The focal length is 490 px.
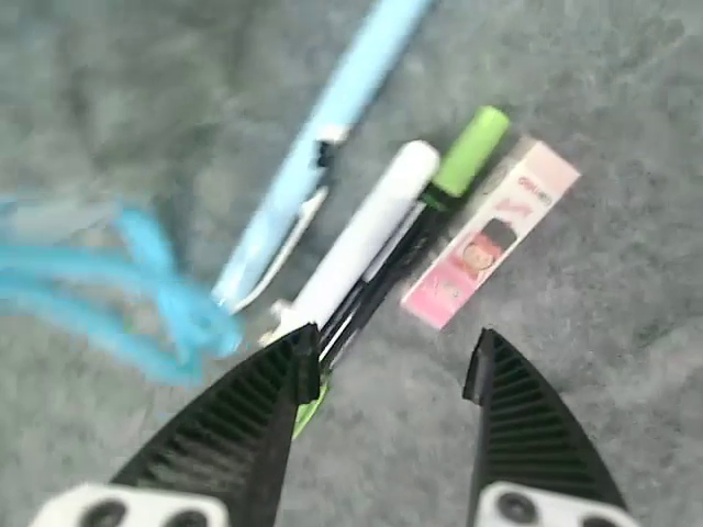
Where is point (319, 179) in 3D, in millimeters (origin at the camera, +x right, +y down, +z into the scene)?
(-13, -25, 148)

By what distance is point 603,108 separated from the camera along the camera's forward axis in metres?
0.144

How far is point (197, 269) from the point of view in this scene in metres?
0.159

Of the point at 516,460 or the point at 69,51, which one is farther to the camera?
the point at 69,51

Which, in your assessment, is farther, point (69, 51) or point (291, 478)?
point (291, 478)

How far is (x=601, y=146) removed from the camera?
14.7 cm

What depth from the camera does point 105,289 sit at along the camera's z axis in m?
0.161

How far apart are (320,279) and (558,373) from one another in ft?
0.290

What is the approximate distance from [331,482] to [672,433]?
0.408ft

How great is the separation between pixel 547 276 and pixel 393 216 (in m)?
0.056

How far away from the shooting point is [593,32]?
13.8 cm

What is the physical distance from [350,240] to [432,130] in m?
0.040

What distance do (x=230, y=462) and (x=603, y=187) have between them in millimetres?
130

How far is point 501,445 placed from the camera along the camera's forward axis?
3.51 inches

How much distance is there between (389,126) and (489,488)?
0.334 feet

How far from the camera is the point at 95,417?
0.176 m

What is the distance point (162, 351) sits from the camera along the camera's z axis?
168 millimetres

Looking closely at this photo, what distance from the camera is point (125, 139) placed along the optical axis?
0.146 metres

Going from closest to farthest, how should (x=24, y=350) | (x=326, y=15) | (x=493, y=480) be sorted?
(x=493, y=480) < (x=326, y=15) < (x=24, y=350)

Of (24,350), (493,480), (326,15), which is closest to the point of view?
(493,480)

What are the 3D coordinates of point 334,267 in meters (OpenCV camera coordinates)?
(-0.008, 0.001, 0.150)

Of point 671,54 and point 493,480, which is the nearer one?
point 493,480

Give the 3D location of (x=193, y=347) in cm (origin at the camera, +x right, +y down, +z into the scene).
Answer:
(-5.7, 2.8, 16.7)
